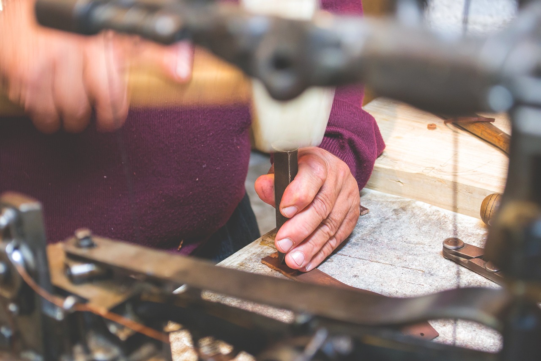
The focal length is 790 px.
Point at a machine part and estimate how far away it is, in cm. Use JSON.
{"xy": [295, 292], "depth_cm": 55.0}
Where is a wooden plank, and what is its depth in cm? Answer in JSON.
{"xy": [435, 158], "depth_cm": 93.5}
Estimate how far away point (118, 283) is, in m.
0.588
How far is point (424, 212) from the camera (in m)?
0.871
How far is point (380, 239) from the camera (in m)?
0.824
